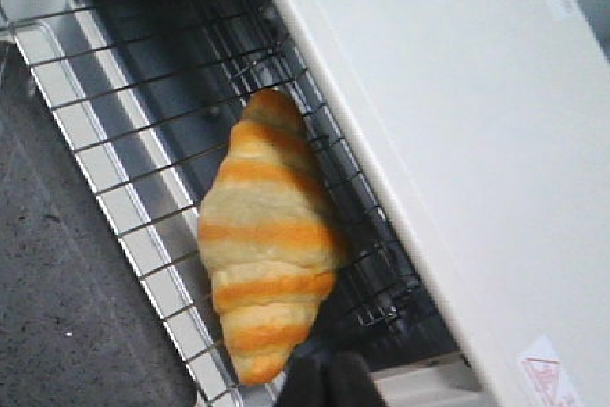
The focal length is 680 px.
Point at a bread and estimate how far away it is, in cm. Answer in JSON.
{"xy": [271, 242], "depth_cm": 33.9}
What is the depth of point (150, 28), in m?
0.421
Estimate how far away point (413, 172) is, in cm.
27.8
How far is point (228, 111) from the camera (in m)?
0.441
